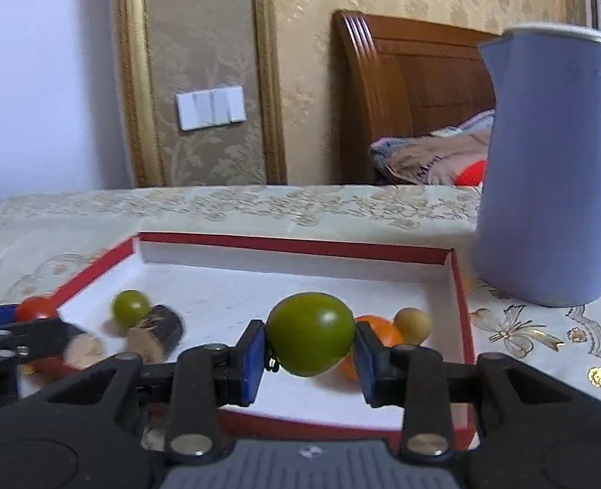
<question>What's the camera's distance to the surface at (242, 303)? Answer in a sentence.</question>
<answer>Judging by eye, the surface at (242, 303) is 13.5 inches from the camera.</answer>
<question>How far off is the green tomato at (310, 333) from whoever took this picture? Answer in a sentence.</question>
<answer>Along the camera's viewing axis, the green tomato at (310, 333) is 5.2 inches out.</answer>
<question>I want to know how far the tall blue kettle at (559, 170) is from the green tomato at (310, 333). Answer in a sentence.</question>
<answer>Measured point to point, the tall blue kettle at (559, 170) and the green tomato at (310, 333) are 10.3 inches apart.</answer>
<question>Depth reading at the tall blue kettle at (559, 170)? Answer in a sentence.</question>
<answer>Relative to the camera, the tall blue kettle at (559, 170) sits at a depth of 10.7 inches.</answer>
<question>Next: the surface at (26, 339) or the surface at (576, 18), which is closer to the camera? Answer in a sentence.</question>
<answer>Of the surface at (576, 18) and the surface at (26, 339), the one nearer the lens is the surface at (26, 339).</answer>
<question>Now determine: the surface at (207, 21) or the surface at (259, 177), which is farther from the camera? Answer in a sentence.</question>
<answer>In this photo, of the surface at (207, 21) and the surface at (259, 177), the more distant one is the surface at (259, 177).</answer>
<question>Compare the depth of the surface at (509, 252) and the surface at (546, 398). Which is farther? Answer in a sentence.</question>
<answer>Of the two, the surface at (509, 252) and the surface at (546, 398), the farther is the surface at (509, 252).</answer>
